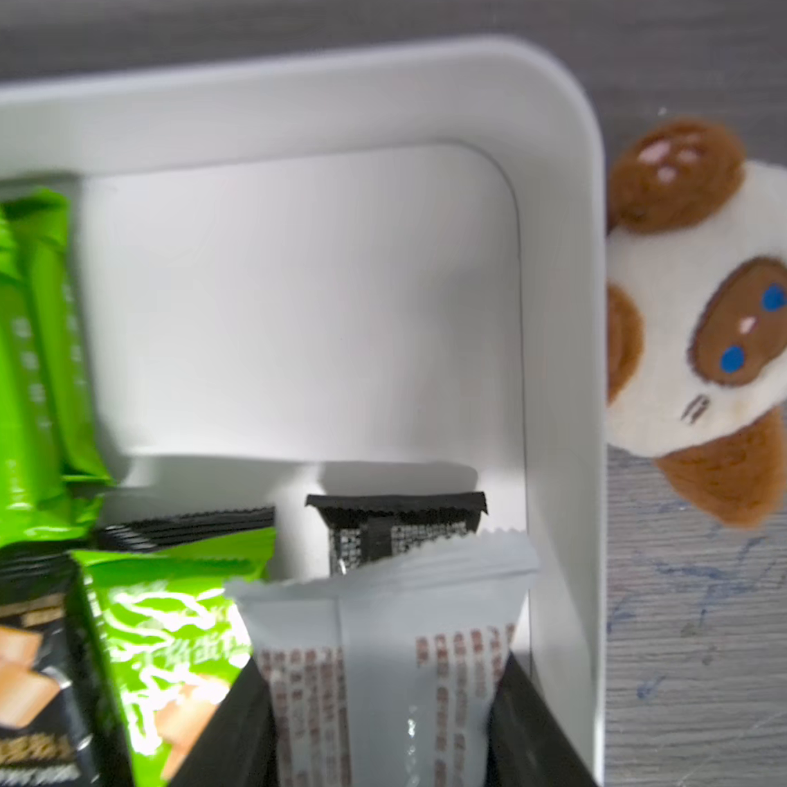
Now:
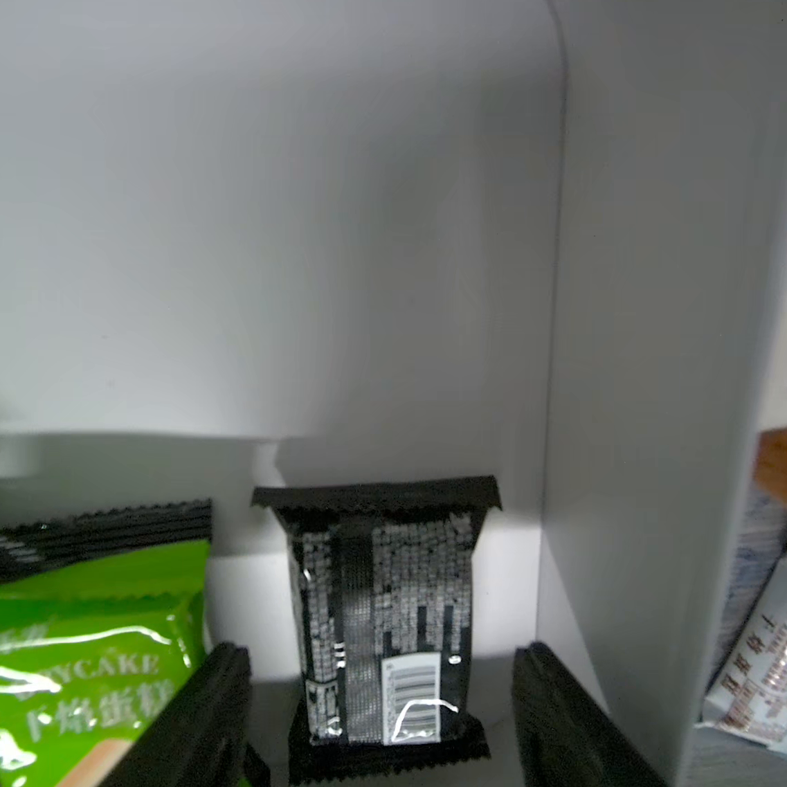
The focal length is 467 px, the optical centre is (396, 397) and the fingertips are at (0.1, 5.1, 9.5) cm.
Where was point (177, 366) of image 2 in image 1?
[258, 409]
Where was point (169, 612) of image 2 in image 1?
[248, 577]
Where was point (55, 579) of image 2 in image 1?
[169, 553]
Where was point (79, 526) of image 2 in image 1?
[182, 522]
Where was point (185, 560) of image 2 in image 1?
[259, 539]
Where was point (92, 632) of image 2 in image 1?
[194, 589]
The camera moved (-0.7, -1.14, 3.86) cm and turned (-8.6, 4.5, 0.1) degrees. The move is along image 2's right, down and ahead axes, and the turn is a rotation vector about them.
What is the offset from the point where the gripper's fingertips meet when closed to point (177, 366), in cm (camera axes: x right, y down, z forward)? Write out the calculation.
In image 1: (258, 409)
Lens distortion: small
Without the rotation = (258, 409) rotated by (8.6, -4.5, -0.1) degrees = (216, 338)
Parallax in x = 216 − 177 = 39 px
Pixels from centre = 216 − 396 = -180 px
Depth = (focal length × move right − pixels from centre × move ahead) ÷ parallax = (467 × (-0.7) − (-180) × 3.86) ÷ 39 = (-326.9 − (-694.8)) ÷ 39 = 367.9 ÷ 39 = 9.4 cm
Right of the camera = (x − centre x) × depth ÷ focal length = (177 − 396) × 9.4 ÷ 467 = -4.4 cm
Down from the camera = (y − centre y) × depth ÷ focal length = (366 − 397) × 9.4 ÷ 467 = -0.6 cm
From the fingertips = (right, down, depth) − fingertips = (-4.4, -0.6, 9.4) − (0.1, 5.1, 9.5) = (-4.5, -5.7, -0.1) cm
Between the fingers? no
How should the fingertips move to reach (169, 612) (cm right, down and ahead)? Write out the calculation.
In image 1: (248, 577)
Lens distortion: small
Without the rotation = (248, 577) rotated by (8.6, -4.5, -0.1) degrees = (215, 504)
Parallax in y = 504 − 612 = -108 px
Pixels from centre = 504 − 397 = 107 px
Depth = (focal length × move down − pixels from centre × move ahead) ÷ parallax = (467 × (-1.14) − 107 × 3.86) ÷ (-108) = (-532.38 − 413.02) ÷ (-108) = -945.4 ÷ (-108) = 8.8 cm
Right of the camera ≈ -4.2 cm
Down from the camera ≈ 3.8 cm
From the fingertips = (right, down, depth) − fingertips = (-4.2, 3.8, 8.8) − (0.1, 5.1, 9.5) = (-4.3, -1.3, -0.7) cm
Between the fingers? maybe
